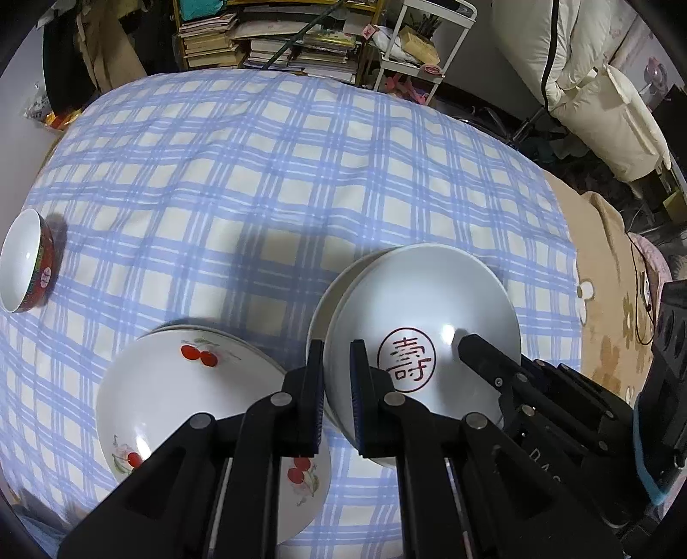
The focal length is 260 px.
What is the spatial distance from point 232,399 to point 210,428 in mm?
121

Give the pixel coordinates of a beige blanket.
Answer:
[609,301]

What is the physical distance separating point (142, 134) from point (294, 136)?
0.197m

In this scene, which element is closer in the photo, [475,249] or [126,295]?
[126,295]

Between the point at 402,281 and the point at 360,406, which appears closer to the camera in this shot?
the point at 360,406

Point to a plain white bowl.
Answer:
(338, 283)

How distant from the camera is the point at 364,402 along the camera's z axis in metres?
0.078

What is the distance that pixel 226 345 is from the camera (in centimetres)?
15.8

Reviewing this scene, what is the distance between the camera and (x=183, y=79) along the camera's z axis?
0.848 ft

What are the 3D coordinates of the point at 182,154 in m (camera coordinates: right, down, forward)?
(-0.165, -0.131, 0.219)

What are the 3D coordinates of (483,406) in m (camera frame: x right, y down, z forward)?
(0.089, 0.078, 0.133)

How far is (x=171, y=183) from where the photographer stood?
0.206 m

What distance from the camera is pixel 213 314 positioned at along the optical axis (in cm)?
18.8

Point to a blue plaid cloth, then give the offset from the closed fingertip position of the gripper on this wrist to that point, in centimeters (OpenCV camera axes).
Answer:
(279,171), offset (-5.7, -13.7, 10.2)

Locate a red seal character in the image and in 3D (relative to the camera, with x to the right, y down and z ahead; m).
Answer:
(406, 360), at (0.040, 0.048, 0.152)

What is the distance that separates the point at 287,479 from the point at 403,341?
0.138 m

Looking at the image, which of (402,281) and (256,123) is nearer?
(402,281)

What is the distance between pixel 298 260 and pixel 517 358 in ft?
0.565

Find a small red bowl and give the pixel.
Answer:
(30, 267)

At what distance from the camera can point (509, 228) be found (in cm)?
25.6

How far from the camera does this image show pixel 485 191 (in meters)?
0.276

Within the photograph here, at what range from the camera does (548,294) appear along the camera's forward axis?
249 mm
